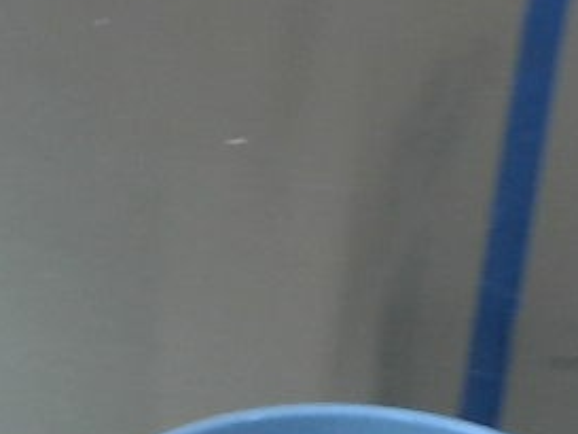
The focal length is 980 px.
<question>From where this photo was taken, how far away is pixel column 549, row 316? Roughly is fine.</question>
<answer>228 millimetres</answer>
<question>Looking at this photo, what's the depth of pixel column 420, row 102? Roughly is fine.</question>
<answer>224 millimetres</answer>
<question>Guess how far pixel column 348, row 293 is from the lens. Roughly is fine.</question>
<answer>226 millimetres</answer>
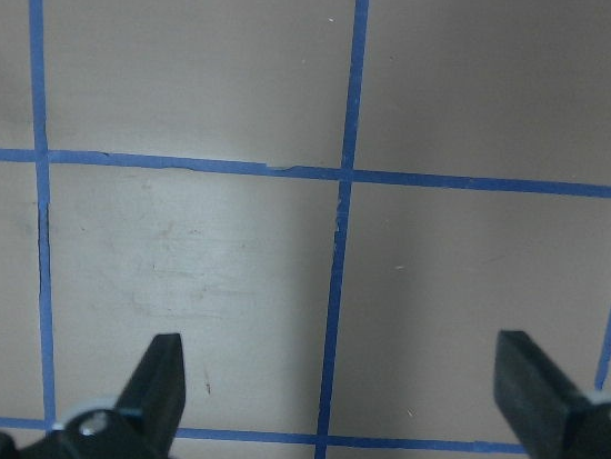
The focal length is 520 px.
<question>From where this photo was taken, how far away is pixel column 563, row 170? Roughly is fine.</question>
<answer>413 millimetres</answer>
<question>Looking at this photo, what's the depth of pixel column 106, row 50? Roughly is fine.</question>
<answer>385 millimetres</answer>
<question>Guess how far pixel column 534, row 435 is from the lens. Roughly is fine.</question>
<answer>120 millimetres</answer>
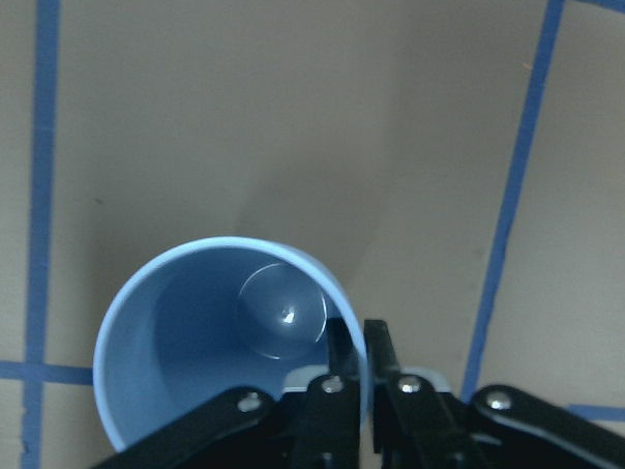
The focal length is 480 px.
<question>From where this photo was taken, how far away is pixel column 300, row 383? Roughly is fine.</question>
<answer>119 millimetres</answer>
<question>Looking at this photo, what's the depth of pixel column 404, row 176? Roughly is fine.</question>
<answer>256 millimetres</answer>
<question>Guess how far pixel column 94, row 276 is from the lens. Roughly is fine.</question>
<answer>231 millimetres</answer>
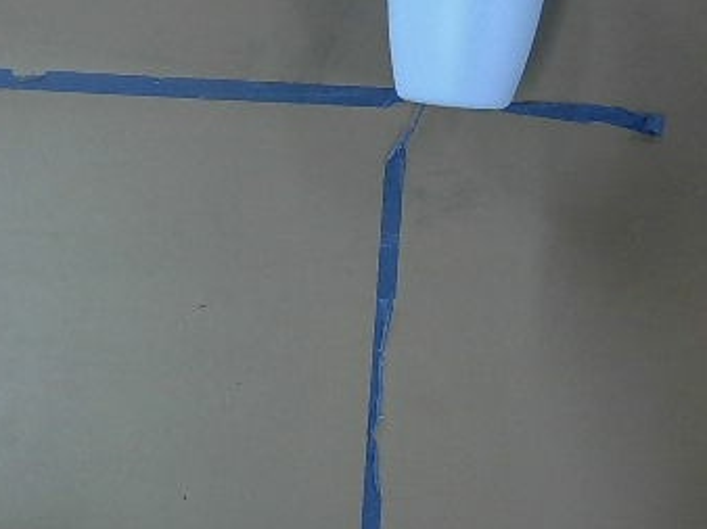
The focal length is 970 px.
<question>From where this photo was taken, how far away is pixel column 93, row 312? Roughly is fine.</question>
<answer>481 millimetres</answer>
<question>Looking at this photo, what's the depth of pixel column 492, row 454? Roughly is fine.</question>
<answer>510 millimetres</answer>
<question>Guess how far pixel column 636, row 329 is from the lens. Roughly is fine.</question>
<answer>507 millimetres</answer>
